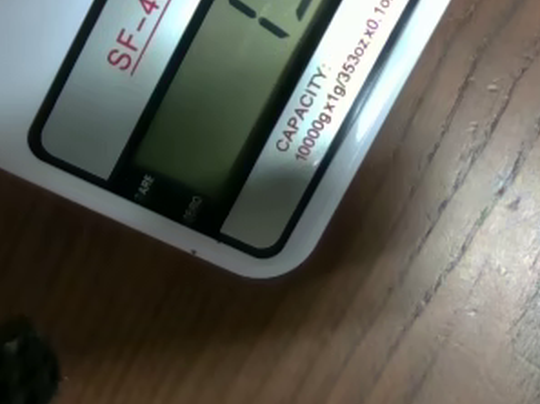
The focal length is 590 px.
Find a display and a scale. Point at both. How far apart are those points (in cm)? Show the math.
Display: at (260, 19), depth ≈ 12.0 cm
Scale: at (151, 37), depth ≈ 11.6 cm
Gap across the image ≈ 2.1 cm
Depth gap = 12.0 − 11.6 = 0.4 cm
Total distance = √(gap across the image² + depth gap²) = √(2.1² + 0.4²) = 2.1 cm
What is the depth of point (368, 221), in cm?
14.6
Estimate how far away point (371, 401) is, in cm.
15.2
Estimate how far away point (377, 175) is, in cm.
14.5
